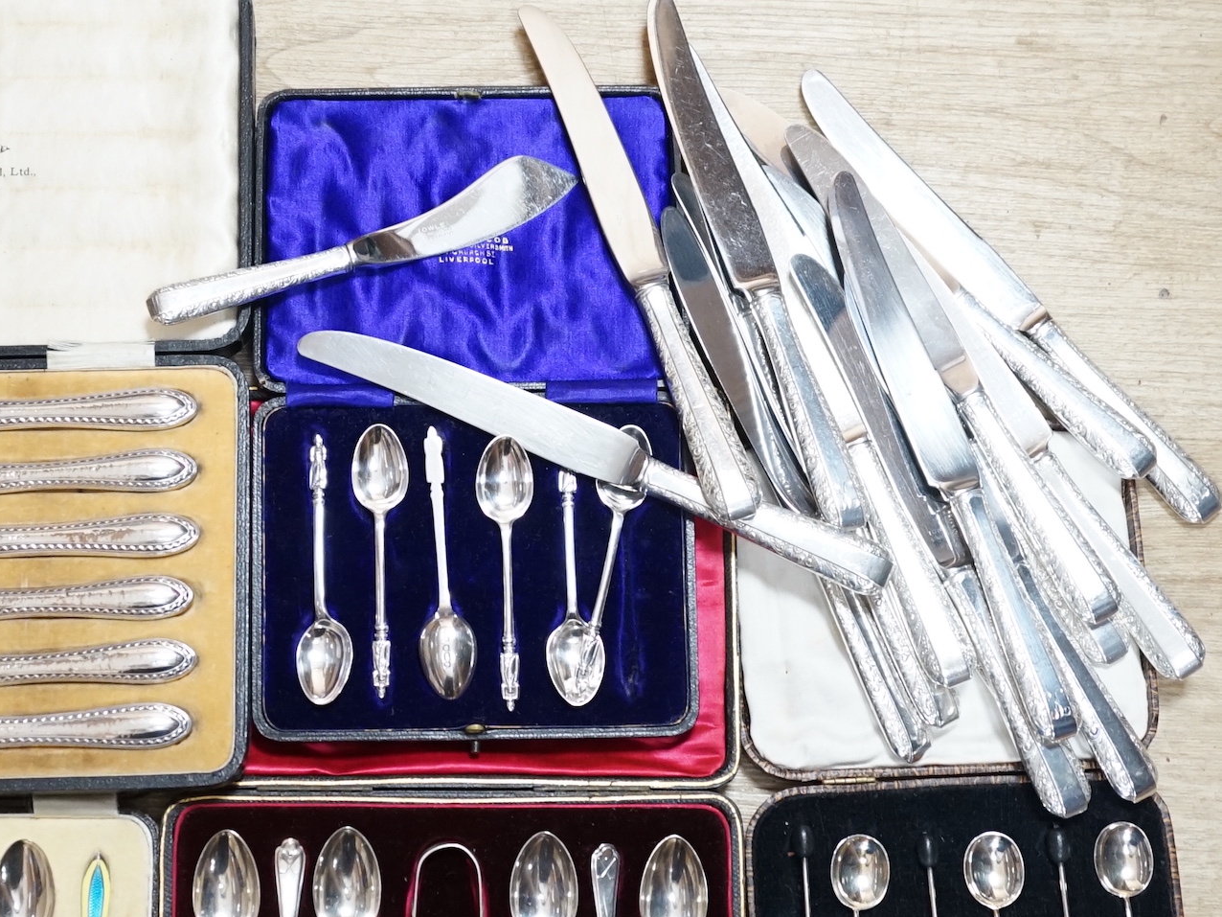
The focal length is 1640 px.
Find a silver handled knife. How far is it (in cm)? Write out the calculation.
Position in the image: (590, 447)
Opposite edges: (306, 335), (888, 575)
Size in pixels = √((888 − 306)² + (575 − 335)²) = 630 px
Real size ≈ 20.7 cm
Depth = focal length × real size ÷ size in pixels = 1640 × 20.7 ÷ 630 = 53.9 cm
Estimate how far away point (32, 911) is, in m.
0.54
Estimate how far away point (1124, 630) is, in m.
0.54
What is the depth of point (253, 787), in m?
0.55
